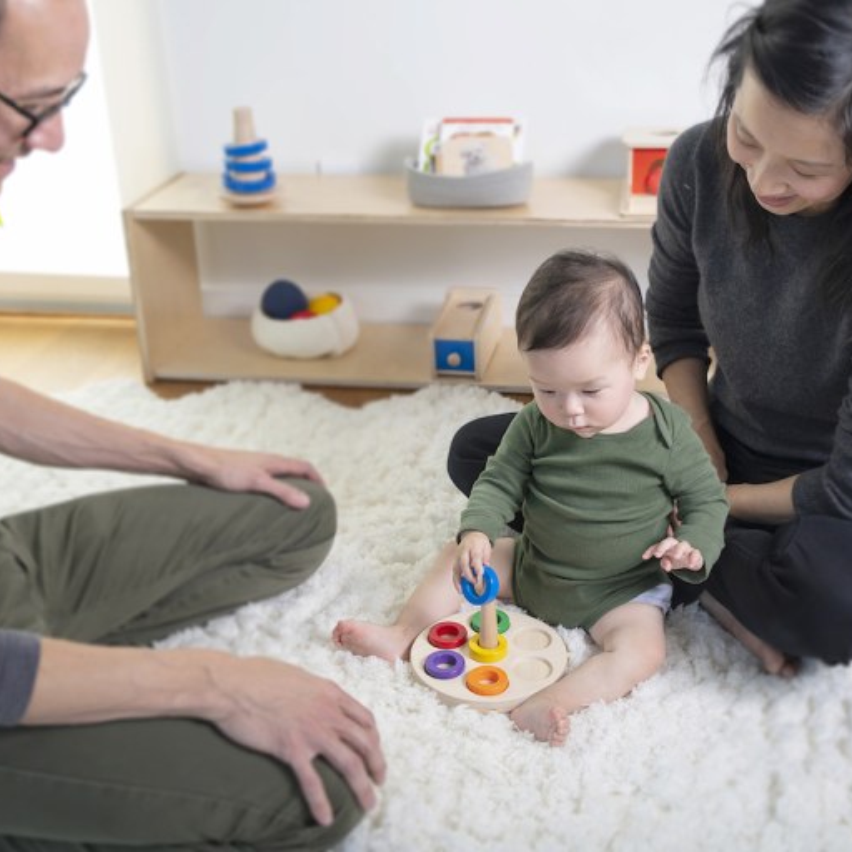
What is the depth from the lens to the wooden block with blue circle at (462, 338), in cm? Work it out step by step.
Opposite edges: (471, 287), (471, 379)
True span parallel to the image plane ≈ 18.3 cm
Span in pixels = 379 − 287 = 92 px
Focal length ≈ 1200 px
Depth = focal length × true span ÷ span in pixels = 1200 × 18.3 ÷ 92 = 238.7 cm
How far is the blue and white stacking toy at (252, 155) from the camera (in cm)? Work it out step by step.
Opposite edges: (248, 106), (247, 205)
True span parallel to the image plane ≈ 19.7 cm
Span in pixels = √((248 − 247)² + (205 − 106)²) = 99 px
Depth = focal length × true span ÷ span in pixels = 1200 × 19.7 ÷ 99 = 238.8 cm
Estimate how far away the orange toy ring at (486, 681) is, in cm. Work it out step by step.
Opposite edges: (463, 680), (509, 680)
True span parallel to the image plane ≈ 5.6 cm
Span in pixels = 509 − 463 = 46 px
Depth = focal length × true span ÷ span in pixels = 1200 × 5.6 ÷ 46 = 146.1 cm
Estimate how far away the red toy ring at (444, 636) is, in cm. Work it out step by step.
Opposite edges: (426, 634), (468, 634)
True span parallel to the image plane ≈ 5.4 cm
Span in pixels = 468 − 426 = 42 px
Depth = focal length × true span ÷ span in pixels = 1200 × 5.4 ÷ 42 = 154.3 cm
